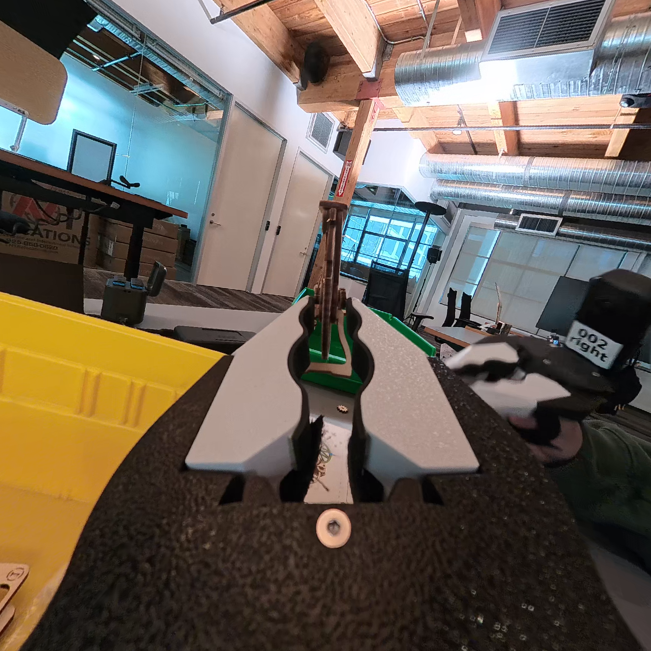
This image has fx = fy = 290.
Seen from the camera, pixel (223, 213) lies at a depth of 4084 millimeters.
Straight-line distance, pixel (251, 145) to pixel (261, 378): 4781 millimeters.
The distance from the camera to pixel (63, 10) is 965 millimeters.
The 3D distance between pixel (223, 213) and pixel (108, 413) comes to 4448 millimeters.
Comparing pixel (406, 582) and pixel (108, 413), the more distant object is pixel (108, 413).
